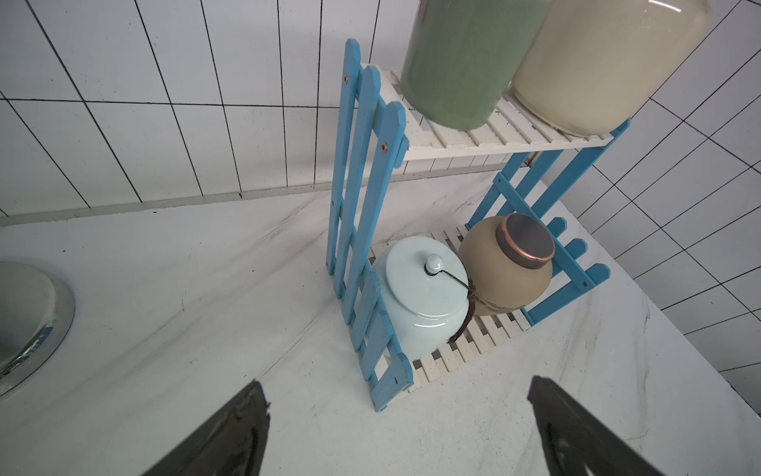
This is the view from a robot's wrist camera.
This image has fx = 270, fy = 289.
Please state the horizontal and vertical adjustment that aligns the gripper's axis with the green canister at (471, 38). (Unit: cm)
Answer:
You'd move 4.7 centimeters right and 11.6 centimeters up.
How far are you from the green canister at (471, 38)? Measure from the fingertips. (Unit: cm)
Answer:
17.9 centimeters away.
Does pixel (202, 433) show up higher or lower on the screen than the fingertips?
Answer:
In the 2D image, pixel (202, 433) appears lower than the fingertips.
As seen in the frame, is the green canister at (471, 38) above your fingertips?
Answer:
Yes.
